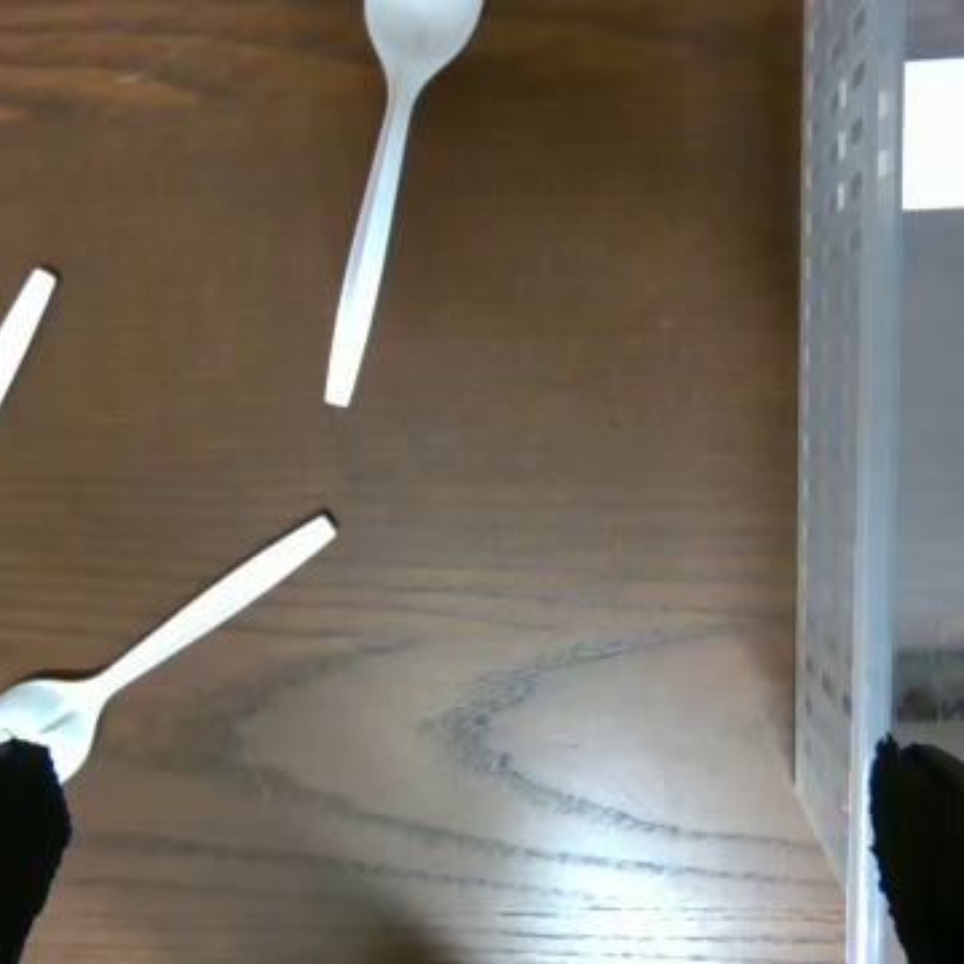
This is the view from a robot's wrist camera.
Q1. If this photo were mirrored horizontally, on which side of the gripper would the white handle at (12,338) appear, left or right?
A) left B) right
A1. B)

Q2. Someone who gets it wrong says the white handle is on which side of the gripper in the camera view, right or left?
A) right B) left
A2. A)

